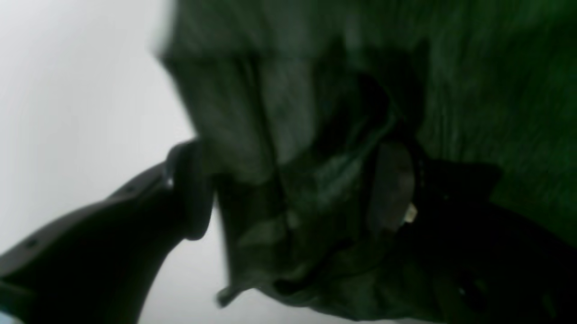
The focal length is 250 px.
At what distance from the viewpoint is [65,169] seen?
16.6cm

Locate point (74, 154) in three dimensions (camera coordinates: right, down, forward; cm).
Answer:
(-14.4, -0.7, 16.0)

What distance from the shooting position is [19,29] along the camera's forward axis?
12.9 cm

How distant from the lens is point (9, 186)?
17.7 cm

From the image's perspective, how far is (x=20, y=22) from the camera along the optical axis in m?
0.128

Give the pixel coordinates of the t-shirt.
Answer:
(288, 135)

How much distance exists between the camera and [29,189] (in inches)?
6.90

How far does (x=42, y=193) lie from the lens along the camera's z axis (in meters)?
0.176

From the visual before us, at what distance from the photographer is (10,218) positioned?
18.9 cm

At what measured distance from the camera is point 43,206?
0.592 ft
